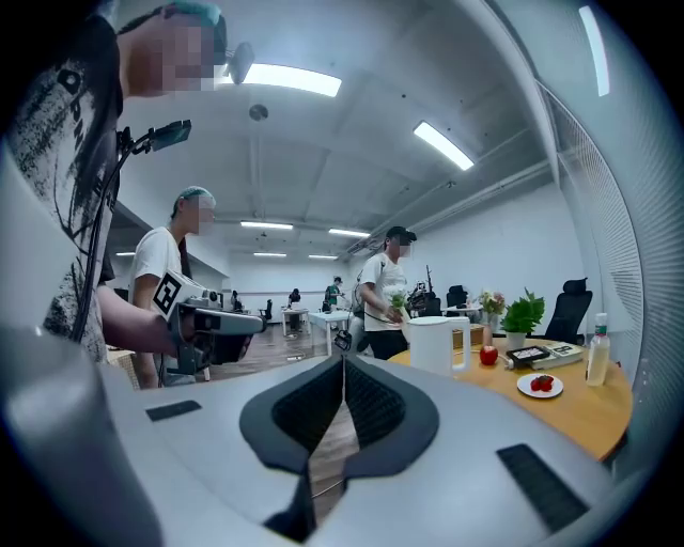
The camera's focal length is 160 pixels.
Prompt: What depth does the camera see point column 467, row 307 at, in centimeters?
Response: 203.6cm

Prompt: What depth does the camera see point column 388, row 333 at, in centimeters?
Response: 113.9cm

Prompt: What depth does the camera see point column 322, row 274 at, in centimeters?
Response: 624.2cm

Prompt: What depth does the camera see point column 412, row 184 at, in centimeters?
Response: 366.3cm

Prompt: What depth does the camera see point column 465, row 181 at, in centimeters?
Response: 284.9cm

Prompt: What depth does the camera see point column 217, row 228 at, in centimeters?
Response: 449.0cm

